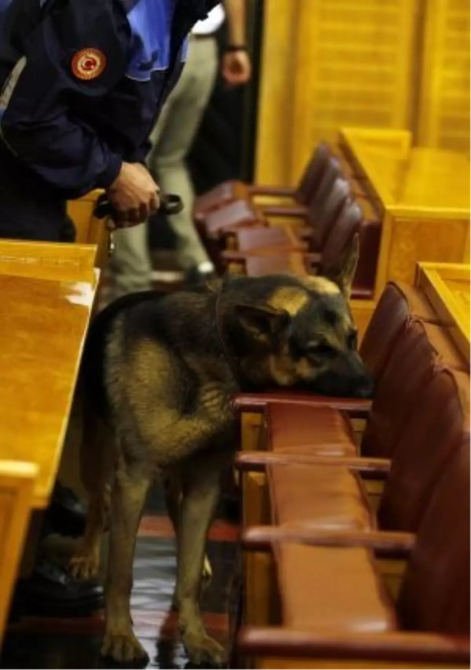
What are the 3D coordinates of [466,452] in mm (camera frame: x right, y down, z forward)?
(329, 167, 4449)

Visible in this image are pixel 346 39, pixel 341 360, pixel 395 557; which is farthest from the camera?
pixel 346 39

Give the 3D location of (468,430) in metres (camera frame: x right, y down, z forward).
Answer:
(0.34, 0.14, 4.53)

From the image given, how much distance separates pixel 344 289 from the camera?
22.2 ft

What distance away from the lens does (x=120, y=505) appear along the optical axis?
6.49 m

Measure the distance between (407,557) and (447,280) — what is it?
2.02m

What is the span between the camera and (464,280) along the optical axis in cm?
663

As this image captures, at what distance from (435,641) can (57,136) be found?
110 inches

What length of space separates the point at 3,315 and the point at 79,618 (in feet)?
6.23

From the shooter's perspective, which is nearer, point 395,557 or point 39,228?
point 395,557

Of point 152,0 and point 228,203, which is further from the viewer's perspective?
point 228,203

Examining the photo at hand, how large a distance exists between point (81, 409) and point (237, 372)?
918 mm

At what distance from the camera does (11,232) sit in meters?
6.92

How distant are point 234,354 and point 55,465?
2497 mm

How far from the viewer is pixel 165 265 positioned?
47.8 ft

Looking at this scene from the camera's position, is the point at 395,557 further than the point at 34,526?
No

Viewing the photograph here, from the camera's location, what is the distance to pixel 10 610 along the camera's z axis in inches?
270

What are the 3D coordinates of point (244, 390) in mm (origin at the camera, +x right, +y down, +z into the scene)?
(19, 114, 6348)

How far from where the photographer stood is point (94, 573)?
24.5ft

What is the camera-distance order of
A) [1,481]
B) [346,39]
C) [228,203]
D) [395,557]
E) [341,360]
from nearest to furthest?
[1,481] → [395,557] → [341,360] → [228,203] → [346,39]

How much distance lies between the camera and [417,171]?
31.6 feet

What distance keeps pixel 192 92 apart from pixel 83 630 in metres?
5.35

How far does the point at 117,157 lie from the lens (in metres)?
6.78
